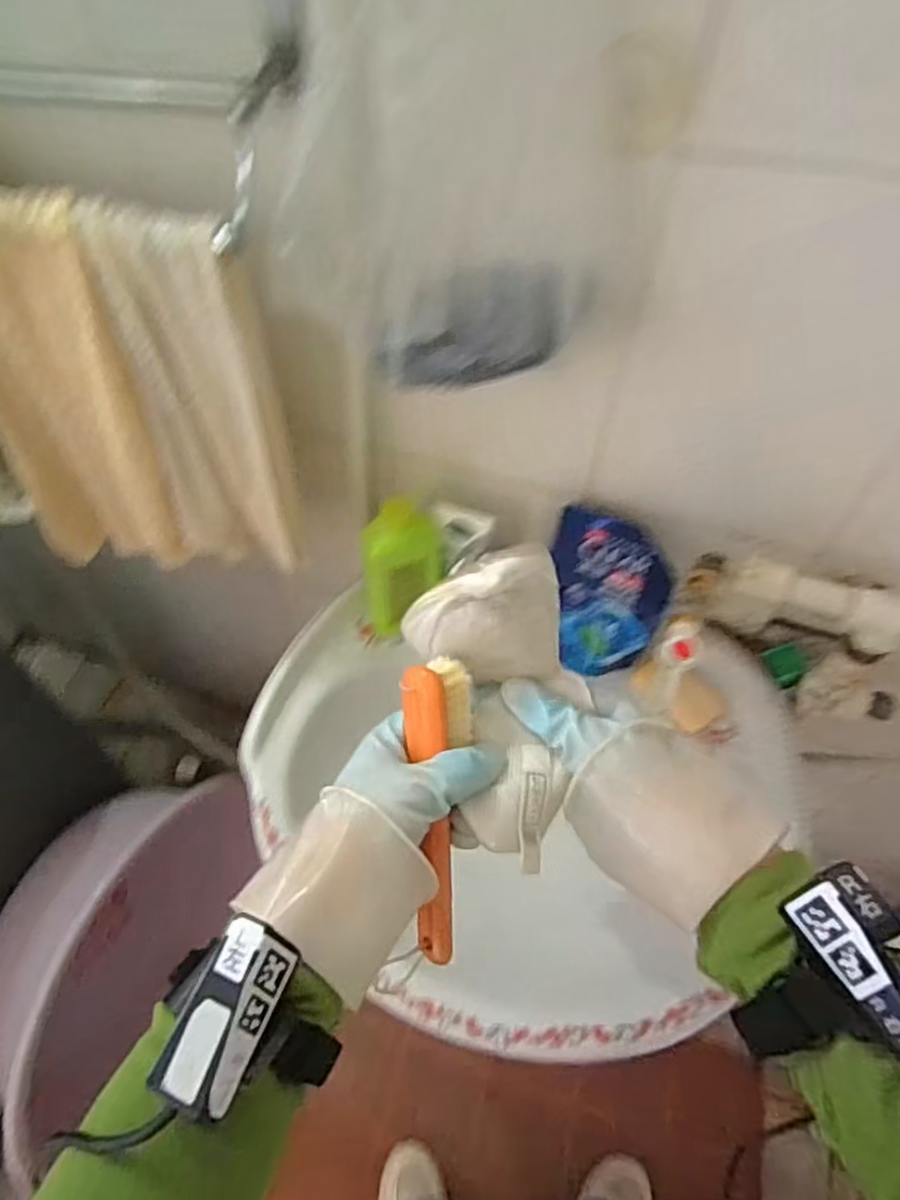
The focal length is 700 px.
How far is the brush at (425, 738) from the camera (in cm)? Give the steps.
Edge pixels: (437, 660), (435, 965)
Actual size across the line of sight: about 17.3 cm
Size in pixels = sqrt((437 - 435)^2 + (965 - 660)^2) = 305 px
Distance = focal length * actual size / size in pixels = 700 * 17.3 / 305 = 39.7 cm
